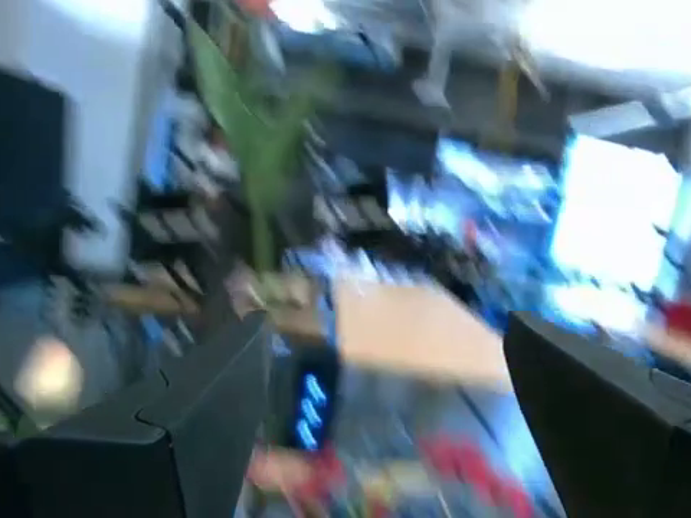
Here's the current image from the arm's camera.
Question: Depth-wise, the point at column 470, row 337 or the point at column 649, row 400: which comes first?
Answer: The point at column 649, row 400.

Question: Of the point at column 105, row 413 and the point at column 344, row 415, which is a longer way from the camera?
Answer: The point at column 344, row 415.

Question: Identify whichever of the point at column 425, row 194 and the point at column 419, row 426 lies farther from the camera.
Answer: The point at column 425, row 194.

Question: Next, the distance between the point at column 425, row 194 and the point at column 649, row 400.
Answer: Around 16.0 feet.

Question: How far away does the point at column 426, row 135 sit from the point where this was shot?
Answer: Around 15.7 feet.

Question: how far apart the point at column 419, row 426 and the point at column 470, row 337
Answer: Around 1.4 feet.

